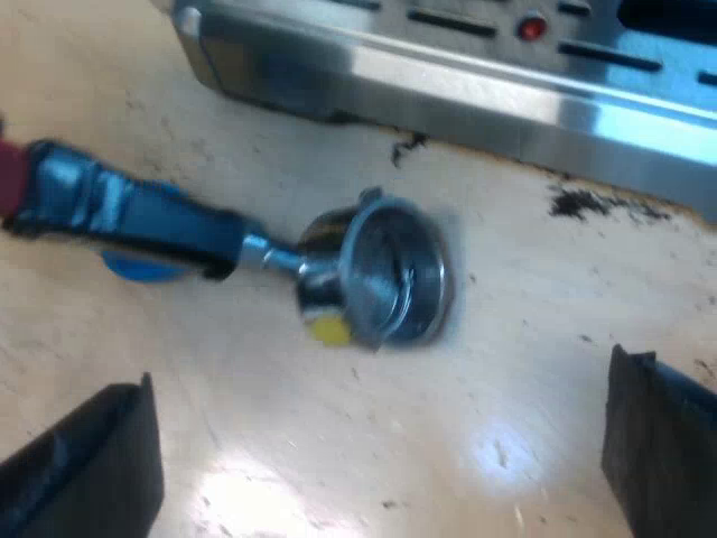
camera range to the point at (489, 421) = 0.280 m
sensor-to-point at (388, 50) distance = 0.271 m
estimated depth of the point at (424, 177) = 0.315 m
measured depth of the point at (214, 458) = 0.307 m
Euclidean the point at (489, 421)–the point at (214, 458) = 0.123 m
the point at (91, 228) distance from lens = 0.213 m
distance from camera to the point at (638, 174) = 0.255 m
